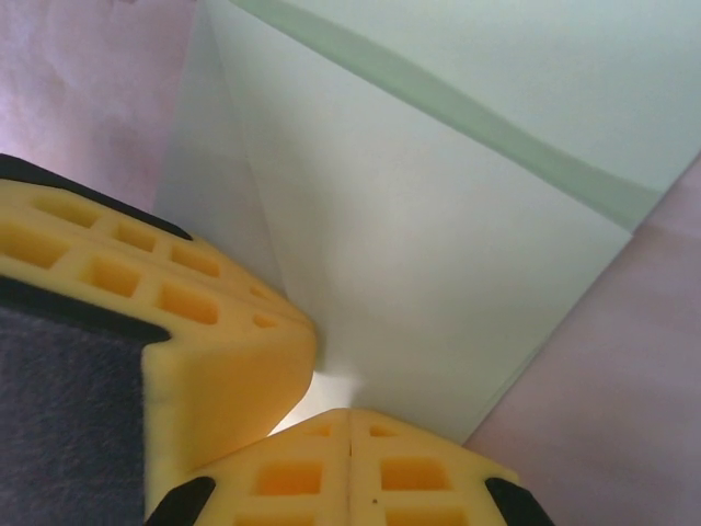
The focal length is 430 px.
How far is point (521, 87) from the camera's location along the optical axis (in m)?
0.06

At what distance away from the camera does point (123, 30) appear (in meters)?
0.11

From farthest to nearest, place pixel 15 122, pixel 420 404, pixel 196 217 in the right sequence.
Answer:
pixel 15 122
pixel 196 217
pixel 420 404

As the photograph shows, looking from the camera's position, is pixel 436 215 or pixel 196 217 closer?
pixel 436 215

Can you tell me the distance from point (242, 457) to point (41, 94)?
0.439ft

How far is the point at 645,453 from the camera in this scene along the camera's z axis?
64mm

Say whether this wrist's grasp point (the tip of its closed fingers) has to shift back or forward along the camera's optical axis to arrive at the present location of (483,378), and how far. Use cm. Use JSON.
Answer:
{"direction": "back", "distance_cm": 1.8}

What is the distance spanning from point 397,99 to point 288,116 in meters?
0.02

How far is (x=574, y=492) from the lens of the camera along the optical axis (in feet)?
0.23

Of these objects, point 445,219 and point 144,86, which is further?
point 144,86

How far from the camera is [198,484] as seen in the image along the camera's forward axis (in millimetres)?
62

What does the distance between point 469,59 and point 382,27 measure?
0.02 m

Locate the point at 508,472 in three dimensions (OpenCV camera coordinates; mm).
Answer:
(24, 31, 65)

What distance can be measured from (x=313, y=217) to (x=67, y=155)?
9.7cm

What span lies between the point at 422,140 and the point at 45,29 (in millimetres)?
125

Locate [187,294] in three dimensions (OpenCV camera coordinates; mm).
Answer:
(-27, 4, 72)

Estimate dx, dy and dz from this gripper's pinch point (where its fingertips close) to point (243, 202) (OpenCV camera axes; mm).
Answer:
(-25, -50, 4)

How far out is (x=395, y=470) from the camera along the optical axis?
7.1 centimetres

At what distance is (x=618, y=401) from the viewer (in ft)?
0.21

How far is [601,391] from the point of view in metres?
0.07

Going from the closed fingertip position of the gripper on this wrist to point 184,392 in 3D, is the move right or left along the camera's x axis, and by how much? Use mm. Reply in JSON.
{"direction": "left", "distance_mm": 23}

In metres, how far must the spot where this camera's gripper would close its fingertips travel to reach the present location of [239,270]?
0.04

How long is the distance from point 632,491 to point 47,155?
0.18 metres

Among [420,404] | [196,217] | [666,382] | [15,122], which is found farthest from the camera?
[15,122]

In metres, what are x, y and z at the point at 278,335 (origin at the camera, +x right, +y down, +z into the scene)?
(-0.013, 0.012, 0.078)

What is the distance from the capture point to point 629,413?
64 mm
